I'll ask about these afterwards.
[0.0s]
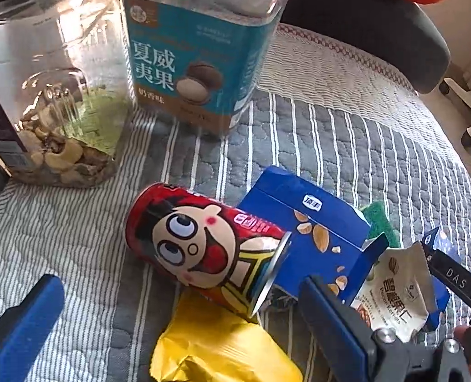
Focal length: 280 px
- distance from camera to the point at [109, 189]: 18.8 cm
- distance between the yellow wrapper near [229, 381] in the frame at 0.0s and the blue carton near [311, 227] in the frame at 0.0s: 10.7 cm
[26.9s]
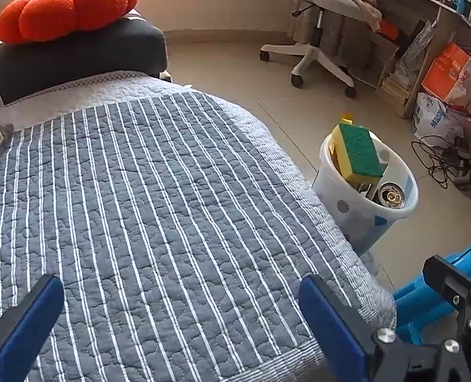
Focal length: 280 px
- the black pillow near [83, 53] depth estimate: 50.9 cm
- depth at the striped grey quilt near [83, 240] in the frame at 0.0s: 16.8 cm
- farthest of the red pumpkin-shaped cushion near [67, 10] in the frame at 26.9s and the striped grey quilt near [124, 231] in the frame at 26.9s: The red pumpkin-shaped cushion
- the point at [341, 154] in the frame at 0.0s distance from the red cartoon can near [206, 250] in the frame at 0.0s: 18.2 cm
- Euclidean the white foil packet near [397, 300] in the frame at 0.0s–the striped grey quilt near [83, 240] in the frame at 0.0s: 23.5 cm
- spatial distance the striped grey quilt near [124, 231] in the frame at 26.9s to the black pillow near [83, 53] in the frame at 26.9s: 45.7 cm
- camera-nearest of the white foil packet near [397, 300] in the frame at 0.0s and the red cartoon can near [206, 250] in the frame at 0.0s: The red cartoon can
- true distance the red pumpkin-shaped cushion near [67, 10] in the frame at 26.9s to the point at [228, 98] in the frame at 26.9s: 76.5 cm
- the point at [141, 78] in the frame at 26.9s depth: 57.0 cm
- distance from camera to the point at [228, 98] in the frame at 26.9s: 110.8 cm
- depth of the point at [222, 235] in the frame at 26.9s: 33.4 cm
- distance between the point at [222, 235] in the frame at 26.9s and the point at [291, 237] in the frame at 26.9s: 8.9 cm
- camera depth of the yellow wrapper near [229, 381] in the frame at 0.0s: 12.5 cm
